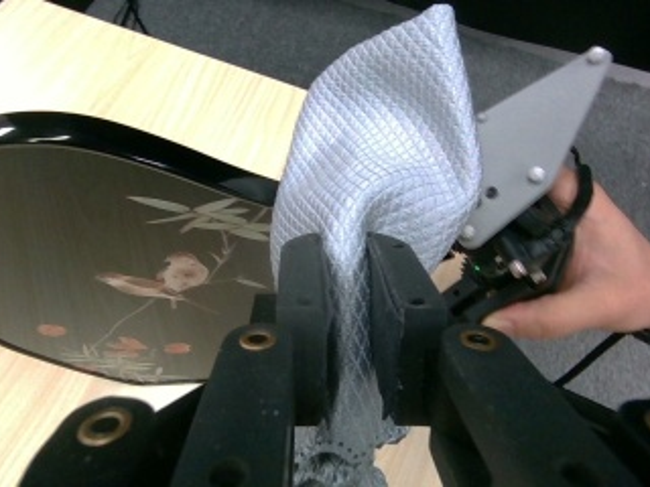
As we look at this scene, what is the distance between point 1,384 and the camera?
0.32 m

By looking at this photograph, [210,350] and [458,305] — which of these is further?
[210,350]

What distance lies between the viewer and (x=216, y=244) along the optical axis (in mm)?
174

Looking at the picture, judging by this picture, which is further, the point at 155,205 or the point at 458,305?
the point at 458,305

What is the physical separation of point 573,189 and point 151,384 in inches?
12.07

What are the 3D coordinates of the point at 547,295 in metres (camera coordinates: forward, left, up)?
(0.226, -0.111, -0.026)

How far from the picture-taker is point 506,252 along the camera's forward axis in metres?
0.21

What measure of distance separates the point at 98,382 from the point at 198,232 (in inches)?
9.09

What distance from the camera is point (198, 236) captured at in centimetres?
16.9

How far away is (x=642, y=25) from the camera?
1330 millimetres

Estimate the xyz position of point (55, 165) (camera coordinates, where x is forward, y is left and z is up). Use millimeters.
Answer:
(129, 82, 24)

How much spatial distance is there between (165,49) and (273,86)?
123mm

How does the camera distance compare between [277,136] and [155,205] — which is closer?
[155,205]

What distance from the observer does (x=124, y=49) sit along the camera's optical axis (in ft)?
1.48

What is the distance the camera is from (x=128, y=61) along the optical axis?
0.45m

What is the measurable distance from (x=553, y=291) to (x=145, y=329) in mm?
217

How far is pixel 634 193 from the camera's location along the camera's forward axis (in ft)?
4.16
